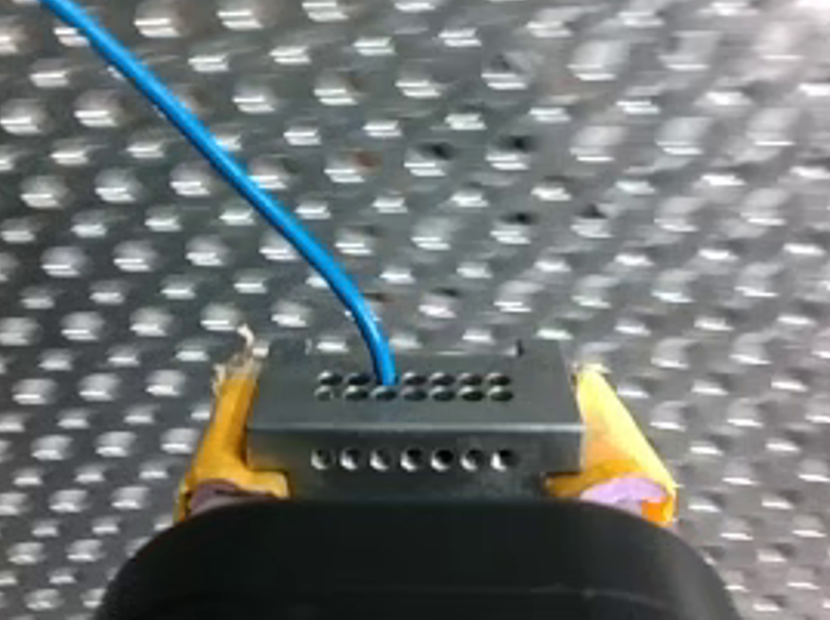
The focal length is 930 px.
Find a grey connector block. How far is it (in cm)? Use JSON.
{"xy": [461, 433], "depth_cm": 11.4}
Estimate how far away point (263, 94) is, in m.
0.225
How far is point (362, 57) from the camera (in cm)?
21.8
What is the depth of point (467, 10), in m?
0.211
